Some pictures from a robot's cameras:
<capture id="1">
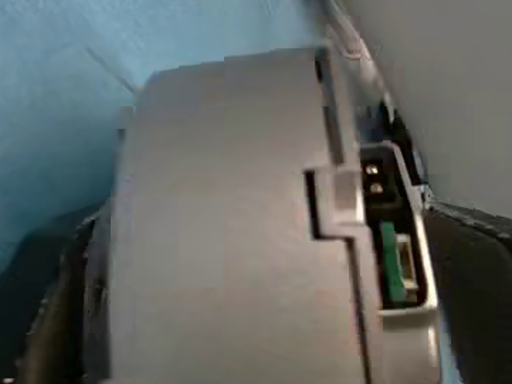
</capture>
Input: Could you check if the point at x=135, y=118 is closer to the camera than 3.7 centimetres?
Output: no
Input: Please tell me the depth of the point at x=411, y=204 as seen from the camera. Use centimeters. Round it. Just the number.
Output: 9
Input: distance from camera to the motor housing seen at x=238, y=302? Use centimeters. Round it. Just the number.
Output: 6
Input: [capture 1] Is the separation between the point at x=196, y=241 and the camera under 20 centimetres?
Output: yes
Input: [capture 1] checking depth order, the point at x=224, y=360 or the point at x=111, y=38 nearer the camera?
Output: point at x=224, y=360
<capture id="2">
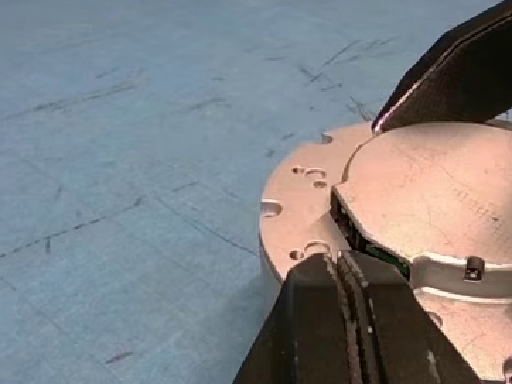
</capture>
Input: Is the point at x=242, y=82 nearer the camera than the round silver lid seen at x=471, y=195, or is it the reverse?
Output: round silver lid seen at x=471, y=195
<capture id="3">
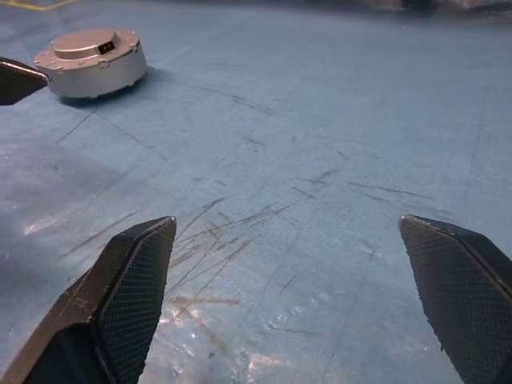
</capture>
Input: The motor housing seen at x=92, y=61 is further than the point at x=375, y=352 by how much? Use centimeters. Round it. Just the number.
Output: 15
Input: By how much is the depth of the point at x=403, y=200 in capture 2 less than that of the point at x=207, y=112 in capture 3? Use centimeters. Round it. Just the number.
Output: 14
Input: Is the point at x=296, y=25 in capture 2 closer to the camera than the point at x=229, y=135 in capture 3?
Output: no
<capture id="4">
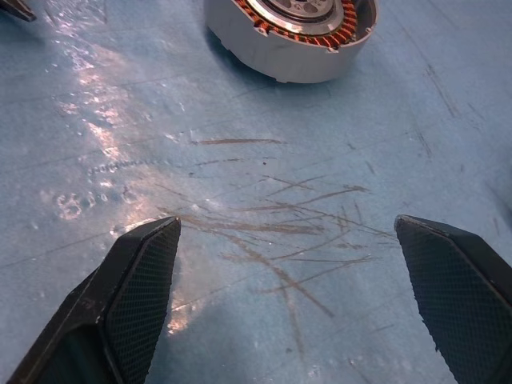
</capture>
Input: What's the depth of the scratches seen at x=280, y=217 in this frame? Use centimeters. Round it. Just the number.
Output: 14
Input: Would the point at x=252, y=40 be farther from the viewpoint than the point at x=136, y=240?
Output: yes
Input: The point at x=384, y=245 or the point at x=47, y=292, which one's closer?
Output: point at x=47, y=292
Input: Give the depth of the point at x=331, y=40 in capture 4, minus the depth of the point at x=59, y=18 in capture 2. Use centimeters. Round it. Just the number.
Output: -18
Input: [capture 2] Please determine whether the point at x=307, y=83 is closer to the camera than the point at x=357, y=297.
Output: no
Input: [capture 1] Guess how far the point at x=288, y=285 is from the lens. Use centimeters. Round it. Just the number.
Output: 7
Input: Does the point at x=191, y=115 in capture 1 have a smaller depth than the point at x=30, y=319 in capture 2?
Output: yes
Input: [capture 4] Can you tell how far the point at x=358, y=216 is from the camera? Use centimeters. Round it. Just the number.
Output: 15
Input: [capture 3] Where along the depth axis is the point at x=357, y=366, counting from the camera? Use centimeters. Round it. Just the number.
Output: 12
